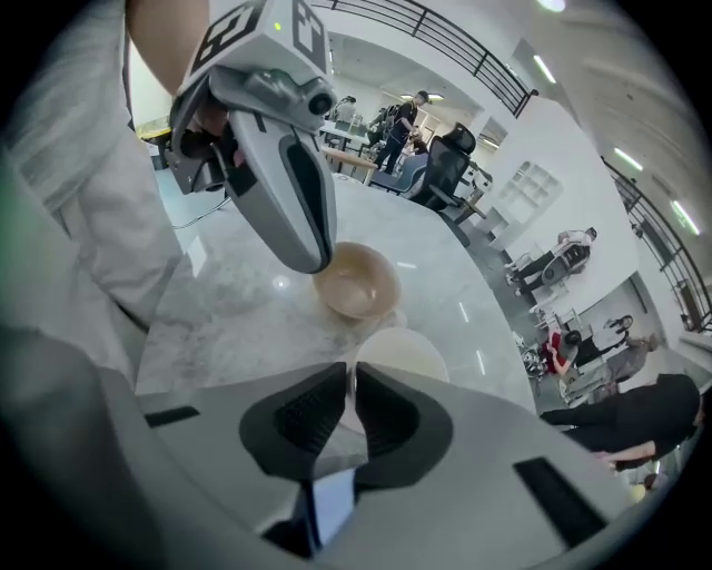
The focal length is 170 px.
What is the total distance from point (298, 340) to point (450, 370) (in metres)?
0.224

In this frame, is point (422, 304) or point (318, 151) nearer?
point (318, 151)

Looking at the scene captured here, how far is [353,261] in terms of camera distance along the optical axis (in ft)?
0.806

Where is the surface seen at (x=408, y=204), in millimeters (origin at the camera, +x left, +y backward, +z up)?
(-186, -521, 260)

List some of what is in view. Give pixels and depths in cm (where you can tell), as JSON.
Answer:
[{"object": "bowl", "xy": [356, 279], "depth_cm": 25.3}, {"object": "mug", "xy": [403, 354]}]

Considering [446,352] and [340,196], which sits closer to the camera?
[446,352]

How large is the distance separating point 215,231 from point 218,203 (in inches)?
3.53

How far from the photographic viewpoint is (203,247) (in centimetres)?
20.5

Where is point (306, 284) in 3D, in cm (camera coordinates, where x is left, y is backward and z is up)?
(6.6, -23.0, -0.4)

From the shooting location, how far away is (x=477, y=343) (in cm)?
26.6

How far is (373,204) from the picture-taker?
1.431 ft

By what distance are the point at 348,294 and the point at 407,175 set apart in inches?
64.75

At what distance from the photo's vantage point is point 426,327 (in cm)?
25.1

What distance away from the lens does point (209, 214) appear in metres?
0.245

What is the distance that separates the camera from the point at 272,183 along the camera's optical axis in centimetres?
7.1

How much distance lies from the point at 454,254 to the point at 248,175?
19.33 inches

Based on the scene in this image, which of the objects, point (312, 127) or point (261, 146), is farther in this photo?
point (312, 127)

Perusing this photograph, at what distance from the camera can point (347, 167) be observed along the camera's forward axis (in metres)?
2.226
